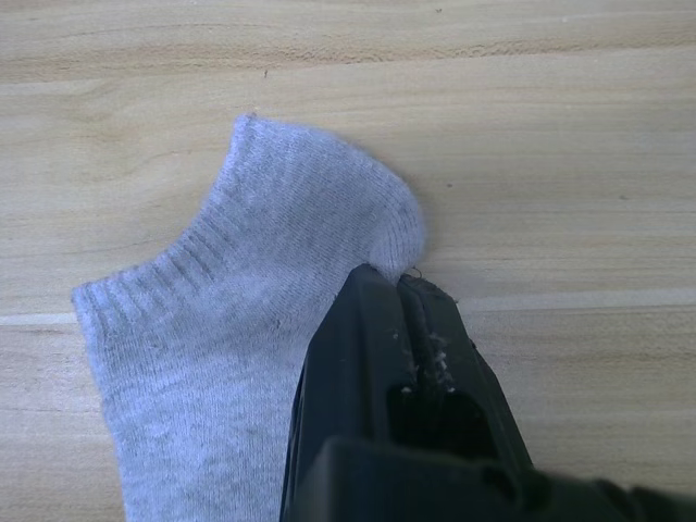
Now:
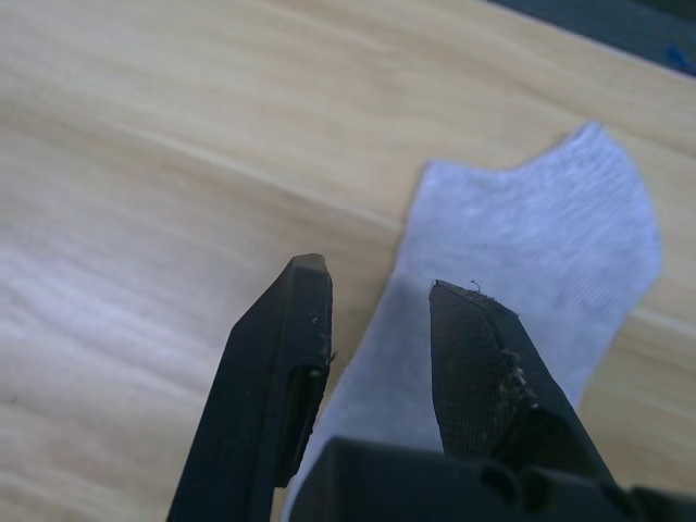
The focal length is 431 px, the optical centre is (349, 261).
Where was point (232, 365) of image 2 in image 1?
on the gripper
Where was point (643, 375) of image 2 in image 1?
[571, 361]
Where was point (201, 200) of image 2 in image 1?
out of view
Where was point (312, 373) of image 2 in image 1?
on the gripper
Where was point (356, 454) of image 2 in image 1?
on the gripper
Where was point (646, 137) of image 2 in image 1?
[473, 50]
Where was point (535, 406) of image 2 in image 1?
on the gripper
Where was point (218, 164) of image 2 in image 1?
out of view
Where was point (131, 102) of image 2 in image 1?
out of view
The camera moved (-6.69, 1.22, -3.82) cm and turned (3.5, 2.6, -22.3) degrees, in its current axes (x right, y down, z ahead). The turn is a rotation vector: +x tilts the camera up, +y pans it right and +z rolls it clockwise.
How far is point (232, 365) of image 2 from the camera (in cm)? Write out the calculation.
Match in image 1: it moves with the camera, so can't triangulate
Depth by eye ≈ 6.2 cm
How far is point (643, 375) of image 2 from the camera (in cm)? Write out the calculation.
Match in image 1: (571, 361)
Lens distortion: small
Without the rotation = (571, 361) rotated by (-3.5, -2.6, 22.3) degrees = (493, 460)
Shift in x = 493 − 643 = -150 px
Pixels from centre = 493 − 349 = 144 px
Depth = (focal length × move right − pixels from centre × move ahead) ÷ shift = (431 × (-6.69) − 144 × (-3.82)) ÷ (-150) = (-2883.39 − (-550.08)) ÷ (-150) = -2333.31 ÷ (-150) = 15.6 cm
